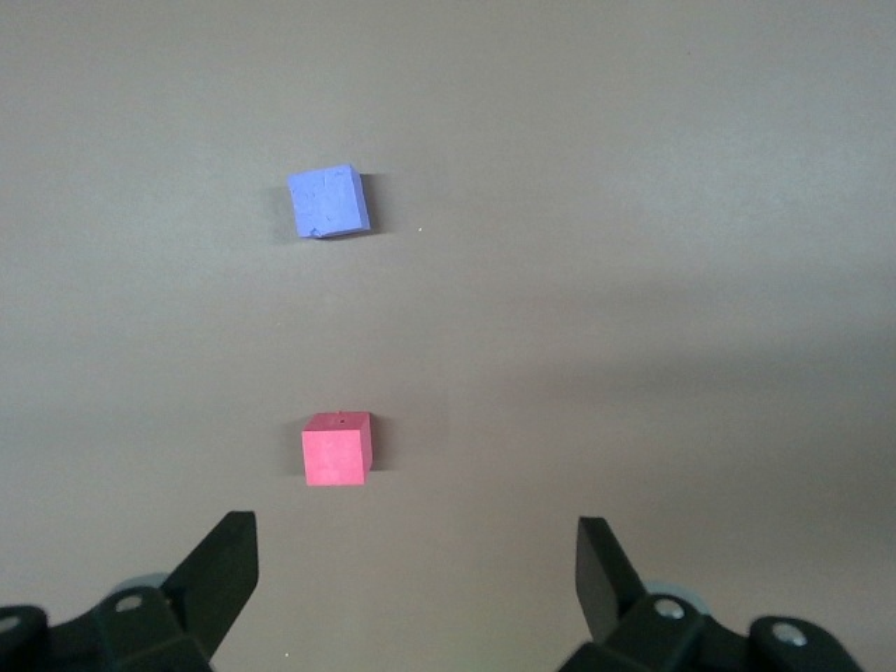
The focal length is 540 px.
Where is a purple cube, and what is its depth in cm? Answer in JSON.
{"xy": [328, 202], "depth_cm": 50.7}
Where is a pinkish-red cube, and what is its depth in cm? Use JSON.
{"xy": [336, 450], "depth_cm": 54.8}
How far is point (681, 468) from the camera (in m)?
0.611
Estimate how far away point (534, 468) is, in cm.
61.1
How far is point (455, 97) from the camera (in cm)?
54.4
